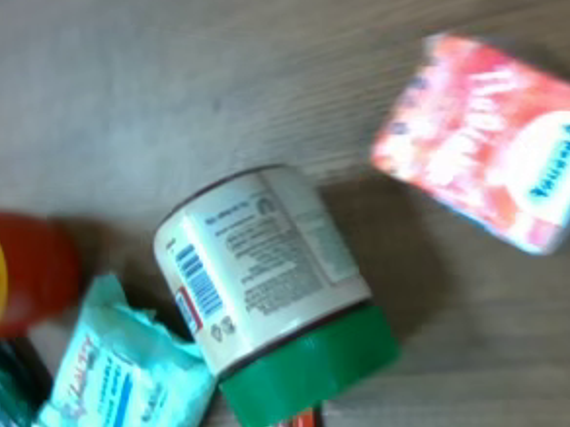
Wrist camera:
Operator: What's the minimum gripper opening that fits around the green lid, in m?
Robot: 0.023 metres
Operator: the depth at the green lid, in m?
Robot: 0.210 metres
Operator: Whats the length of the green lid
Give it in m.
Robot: 0.061 metres
